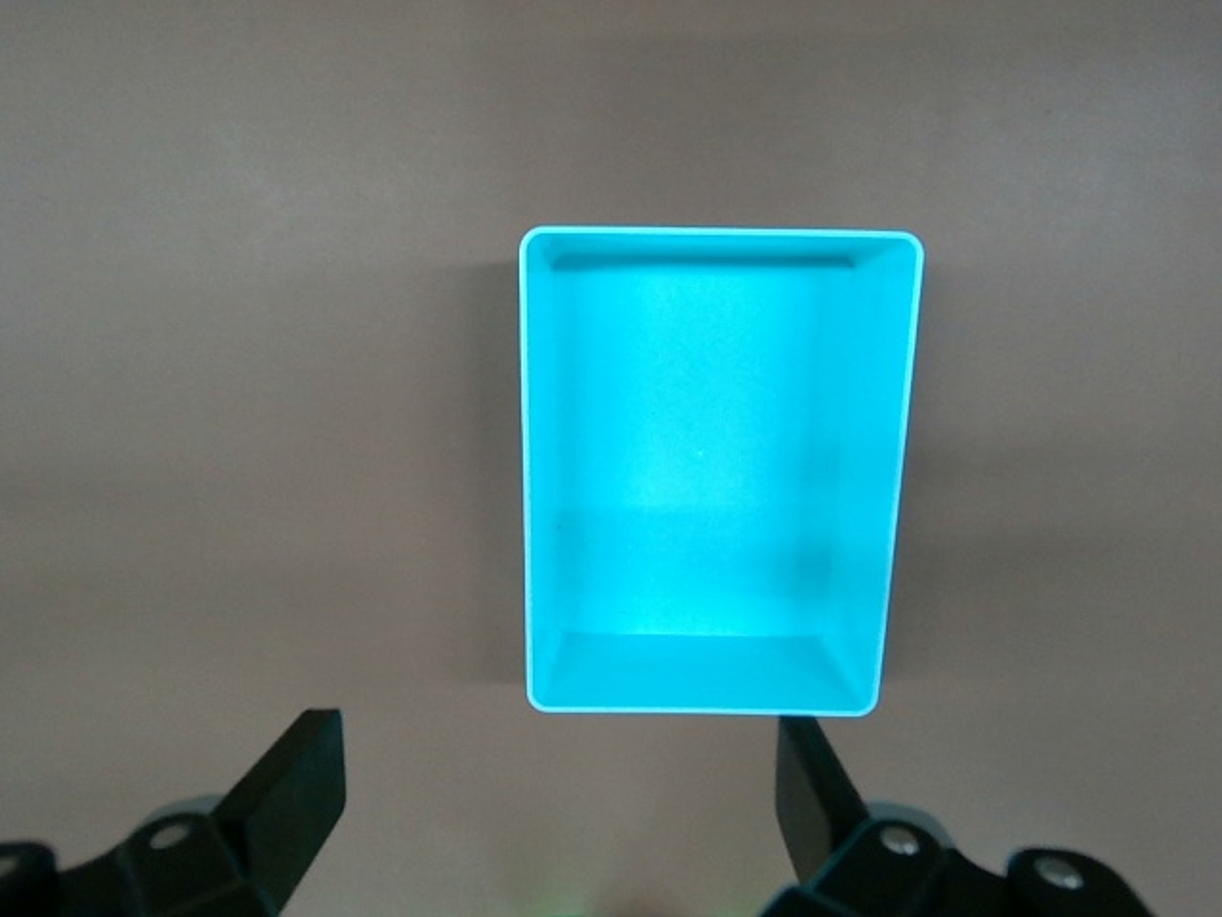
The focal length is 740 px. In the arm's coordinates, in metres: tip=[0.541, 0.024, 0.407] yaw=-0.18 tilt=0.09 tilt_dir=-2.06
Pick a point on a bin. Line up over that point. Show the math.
Bin: at (545, 459)
Spot straight below the gripper: (609, 437)
Offset right in the image: about -0.044 m
Offset up in the image: about -0.009 m
Image right, in the arm's axes = (cos(yaw), sin(yaw)) = (cos(-0.18), sin(-0.18)) = (0.984, -0.179)
Image up, in the arm's axes = (-sin(yaw), cos(yaw)) = (0.179, 0.984)
Move = offset right * image right + offset up * image up = -0.044 * (0.984, -0.179) + (-0.009) * (0.179, 0.984) = (-0.045, -0.001) m
Goal = tip + move = (0.541, 0.024) + (-0.045, -0.001) = (0.496, 0.023) m
Length of the move = sqrt((-0.045)^2 + (-0.001)^2) = 0.045 m
Lined up before the move (within 0.02 m)? 0.045 >= 0.02, so no
